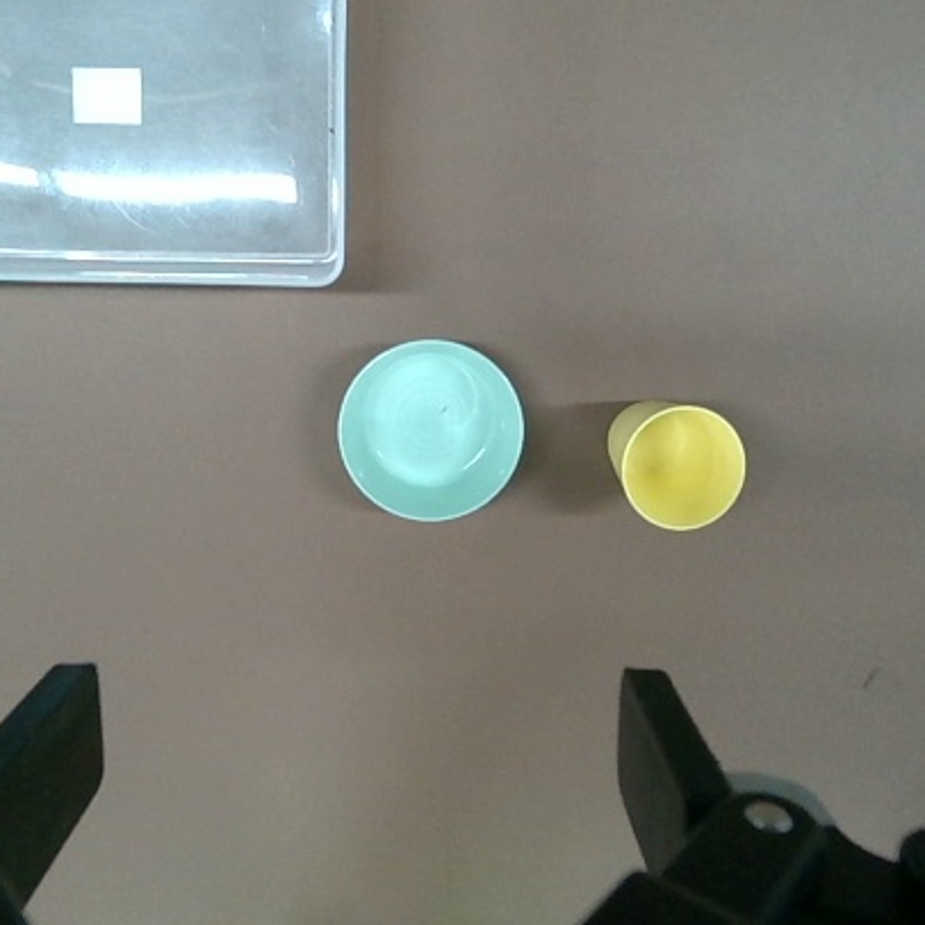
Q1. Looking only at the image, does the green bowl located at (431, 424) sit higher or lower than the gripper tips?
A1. higher

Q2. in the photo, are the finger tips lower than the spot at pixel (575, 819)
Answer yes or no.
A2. no

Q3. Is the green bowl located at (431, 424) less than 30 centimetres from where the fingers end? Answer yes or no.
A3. no

